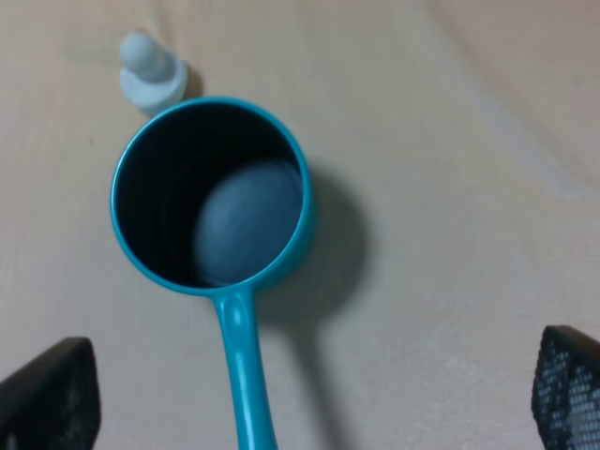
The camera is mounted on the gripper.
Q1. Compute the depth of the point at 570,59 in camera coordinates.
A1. ~35.0cm

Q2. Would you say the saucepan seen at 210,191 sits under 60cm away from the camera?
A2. yes

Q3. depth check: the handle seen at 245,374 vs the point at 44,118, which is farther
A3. the point at 44,118

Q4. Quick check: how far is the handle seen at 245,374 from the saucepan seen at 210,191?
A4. ~13.8cm

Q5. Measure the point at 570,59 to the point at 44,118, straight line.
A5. ~34.4cm

